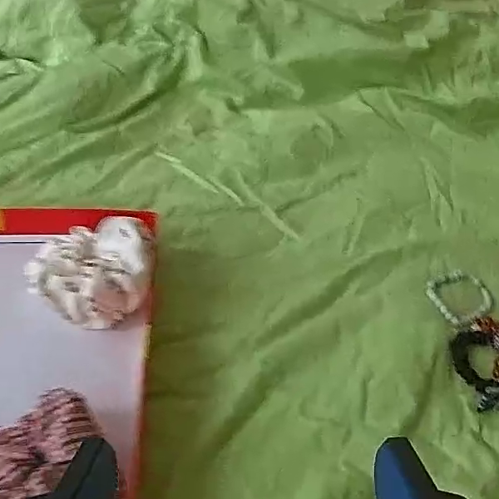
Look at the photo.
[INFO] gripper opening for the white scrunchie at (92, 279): 0.076 metres
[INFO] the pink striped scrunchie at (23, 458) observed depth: 0.215 metres
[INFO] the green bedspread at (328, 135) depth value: 0.511 metres
